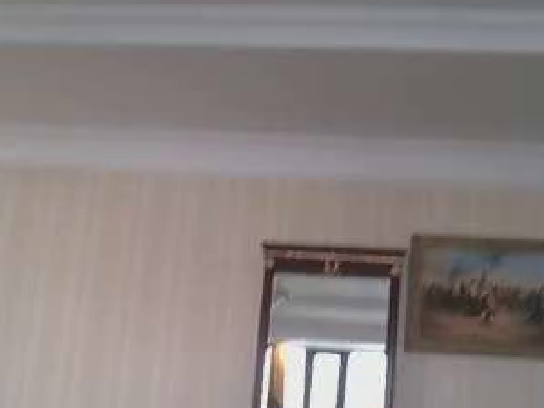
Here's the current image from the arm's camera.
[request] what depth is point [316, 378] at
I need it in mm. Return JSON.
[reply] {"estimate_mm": 3500}
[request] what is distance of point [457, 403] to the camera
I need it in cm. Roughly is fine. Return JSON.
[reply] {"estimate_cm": 341}
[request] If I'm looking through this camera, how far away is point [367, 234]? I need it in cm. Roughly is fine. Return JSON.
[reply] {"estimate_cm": 374}
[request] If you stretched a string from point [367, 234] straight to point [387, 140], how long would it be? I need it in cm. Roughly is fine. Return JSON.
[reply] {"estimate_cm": 51}
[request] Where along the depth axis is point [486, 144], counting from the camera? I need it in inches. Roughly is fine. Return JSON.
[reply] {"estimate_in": 148}
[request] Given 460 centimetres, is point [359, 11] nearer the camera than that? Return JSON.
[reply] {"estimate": true}
